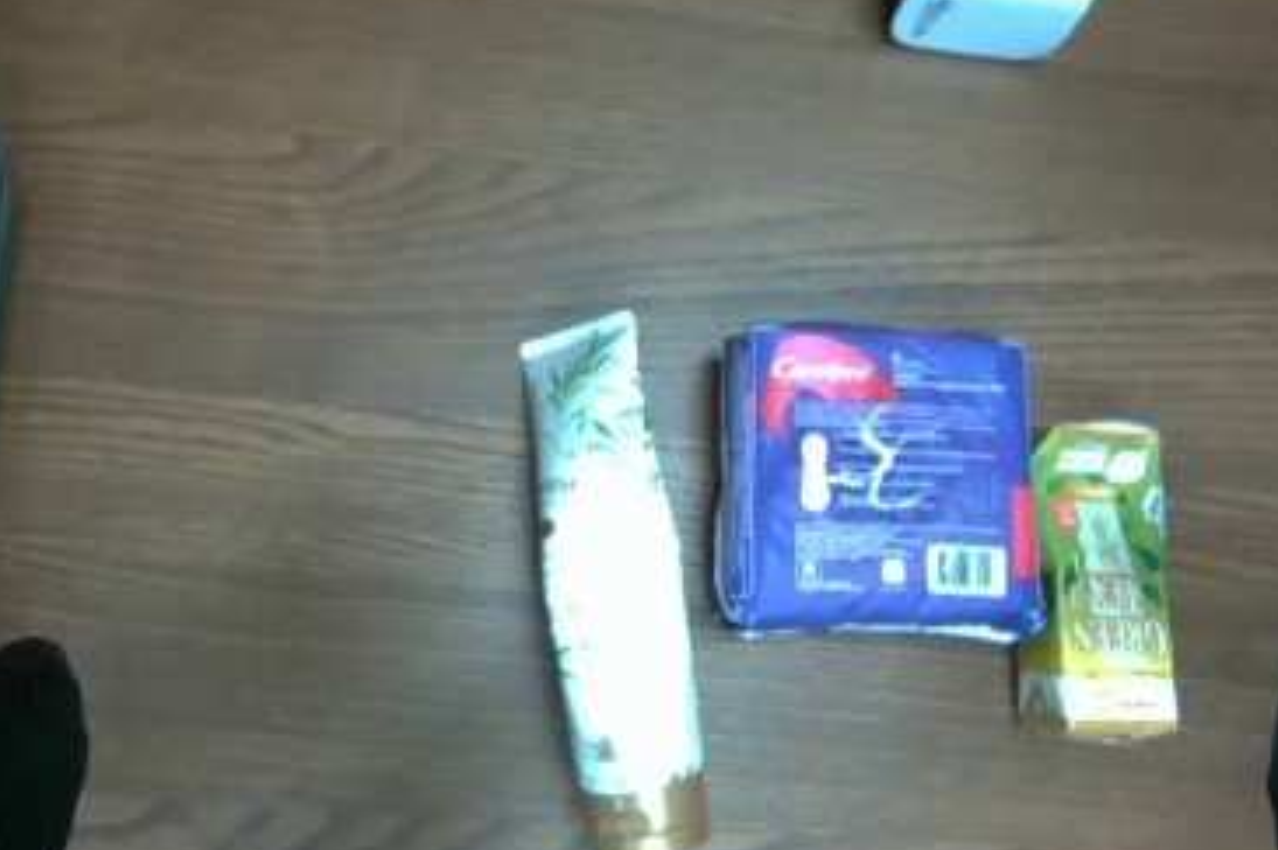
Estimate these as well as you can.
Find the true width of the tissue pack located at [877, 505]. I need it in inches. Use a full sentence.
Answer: The tissue pack located at [877, 505] has a width of 5 inches.
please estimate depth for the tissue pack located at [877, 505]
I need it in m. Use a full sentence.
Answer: The distance from the camera to the tissue pack located at [877, 505] is 0.46 metres.
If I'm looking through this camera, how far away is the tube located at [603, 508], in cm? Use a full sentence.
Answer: The range from the camera to the tube located at [603, 508] is 45 centimetres.
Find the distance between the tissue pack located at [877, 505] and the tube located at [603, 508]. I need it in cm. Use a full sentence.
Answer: Taking depth into account, the tissue pack located at [877, 505] and the tube located at [603, 508] are 11 centimetres apart.
